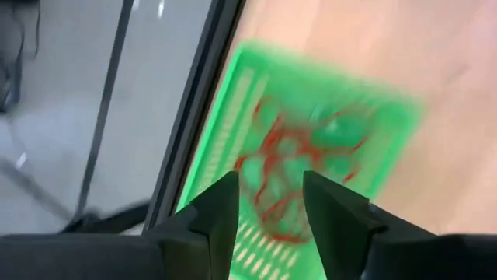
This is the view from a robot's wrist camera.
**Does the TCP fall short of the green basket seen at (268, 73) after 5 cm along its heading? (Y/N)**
Y

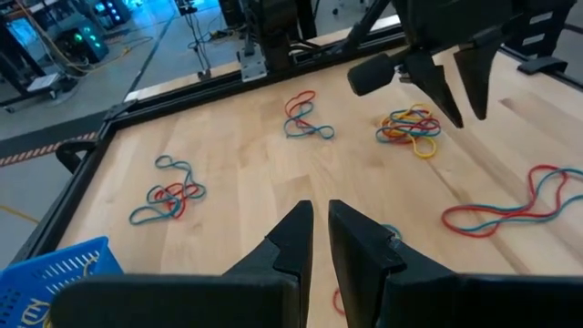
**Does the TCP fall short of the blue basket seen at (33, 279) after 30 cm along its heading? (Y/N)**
N

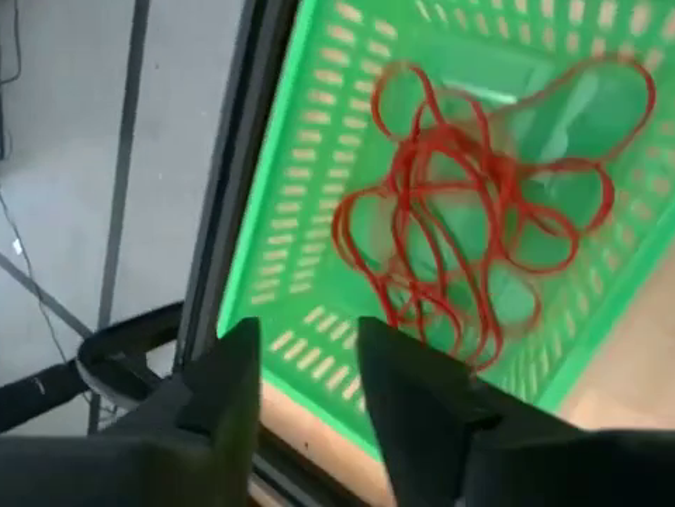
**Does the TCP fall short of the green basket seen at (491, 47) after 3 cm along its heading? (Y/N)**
Y

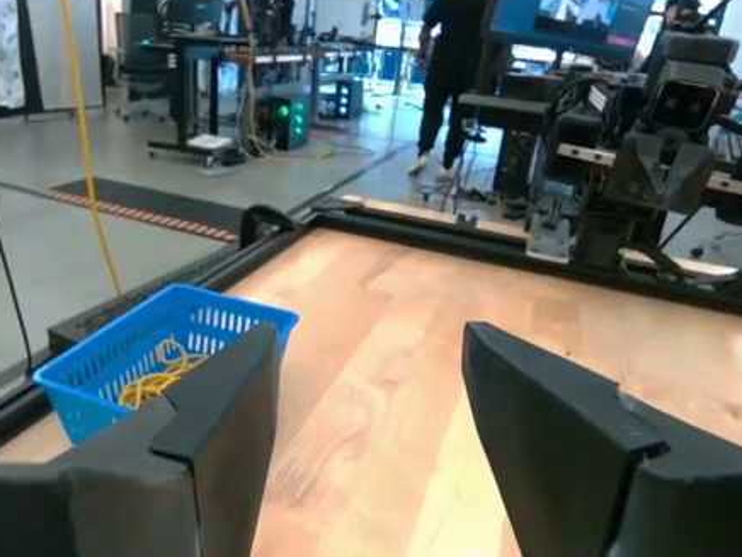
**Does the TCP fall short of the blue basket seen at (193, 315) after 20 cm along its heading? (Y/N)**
Y

